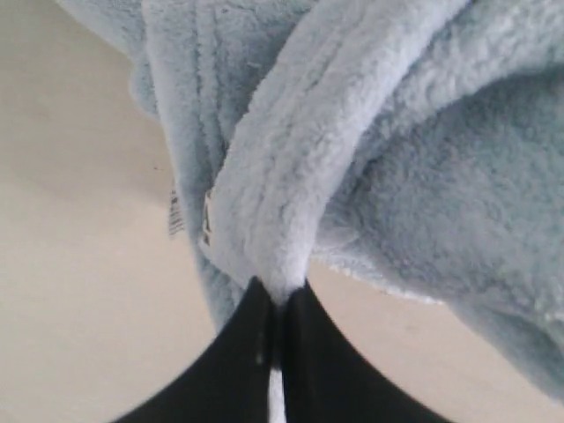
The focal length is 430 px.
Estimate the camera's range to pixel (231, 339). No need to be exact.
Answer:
84 mm
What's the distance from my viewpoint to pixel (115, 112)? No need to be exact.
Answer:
210 mm
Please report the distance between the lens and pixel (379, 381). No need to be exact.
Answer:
71 mm
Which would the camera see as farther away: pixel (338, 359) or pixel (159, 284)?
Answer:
pixel (159, 284)
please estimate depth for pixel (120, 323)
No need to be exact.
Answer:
219 mm
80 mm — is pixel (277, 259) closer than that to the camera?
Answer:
nope
